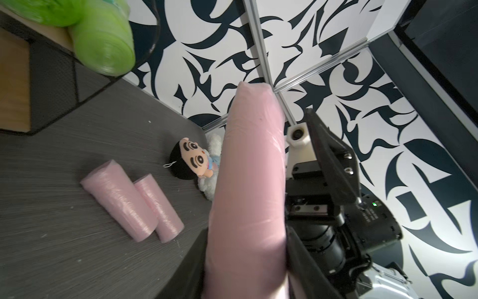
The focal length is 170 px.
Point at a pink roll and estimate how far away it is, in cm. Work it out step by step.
Position in the image: (108, 184)
Endpoints: (94, 169), (153, 229)
Span in pixels = sqrt((153 - 94)^2 + (229 - 169)^2) = 84 px
Physical span: about 14.1 cm
Depth = focal length * physical span / span in pixels = 170 * 14.1 / 84 = 28.5 cm
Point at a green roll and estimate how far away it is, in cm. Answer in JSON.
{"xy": [102, 34], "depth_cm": 14.8}
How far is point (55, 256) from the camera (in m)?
0.212
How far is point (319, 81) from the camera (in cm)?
85.3
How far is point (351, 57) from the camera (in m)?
0.821
